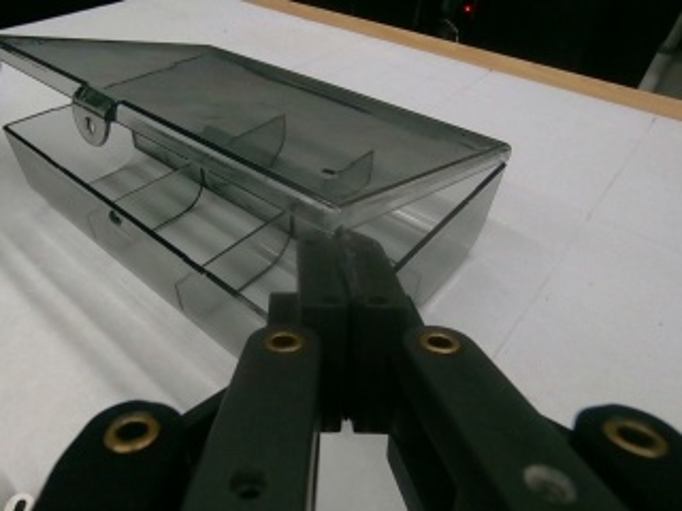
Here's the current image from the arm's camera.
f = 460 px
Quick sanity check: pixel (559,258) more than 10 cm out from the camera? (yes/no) Yes.
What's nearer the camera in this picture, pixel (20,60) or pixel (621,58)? Pixel (20,60).
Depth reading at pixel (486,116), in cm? 32.5 cm.
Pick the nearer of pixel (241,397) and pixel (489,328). Pixel (241,397).
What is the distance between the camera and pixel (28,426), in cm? 13.9 cm.
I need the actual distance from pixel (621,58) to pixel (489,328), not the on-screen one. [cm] 156.3 cm.
